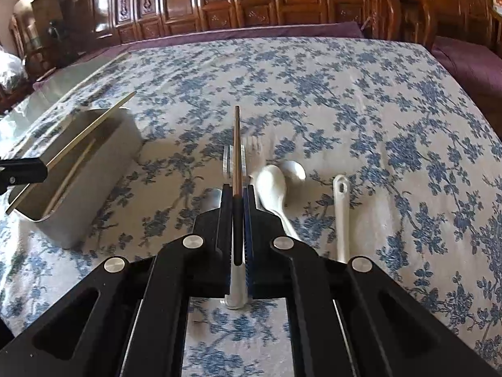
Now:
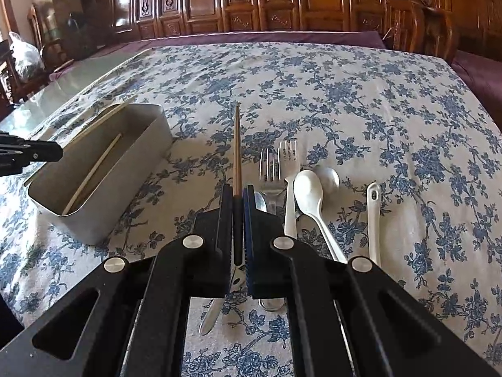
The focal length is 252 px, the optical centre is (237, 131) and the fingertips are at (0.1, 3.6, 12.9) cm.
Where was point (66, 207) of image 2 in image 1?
[44, 213]
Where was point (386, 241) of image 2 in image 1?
[356, 235]
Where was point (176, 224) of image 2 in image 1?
[143, 225]
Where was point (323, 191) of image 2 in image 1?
[286, 186]
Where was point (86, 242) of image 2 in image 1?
[62, 246]
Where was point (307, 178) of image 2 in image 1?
[270, 173]
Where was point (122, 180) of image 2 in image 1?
[95, 184]
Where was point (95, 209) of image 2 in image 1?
[69, 214]
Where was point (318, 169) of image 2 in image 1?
[283, 164]
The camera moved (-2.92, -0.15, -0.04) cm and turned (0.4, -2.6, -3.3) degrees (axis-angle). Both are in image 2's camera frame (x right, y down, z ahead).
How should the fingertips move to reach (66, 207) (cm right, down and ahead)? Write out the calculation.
In image 1: (44, 213)
Lens distortion: too large to triangulate
Depth by eye ~ 26.0 cm
Right of the camera ~ -22.1 cm
Down from the camera ~ 9.8 cm
From the fingertips = (right, down, depth) - fingertips = (-22.1, 9.8, 26.0) - (0.1, 3.6, 12.9) = (-22.2, 6.2, 13.1) cm
Between the fingers? no
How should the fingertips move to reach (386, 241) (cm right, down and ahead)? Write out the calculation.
In image 1: (356, 235)
Lens distortion: too large to triangulate
Depth by eye ~ 18.6 cm
Right of the camera ~ 13.7 cm
Down from the camera ~ 10.2 cm
From the fingertips = (right, down, depth) - fingertips = (13.7, 10.2, 18.6) - (0.1, 3.6, 12.9) = (13.6, 6.6, 5.7) cm
Between the fingers? no
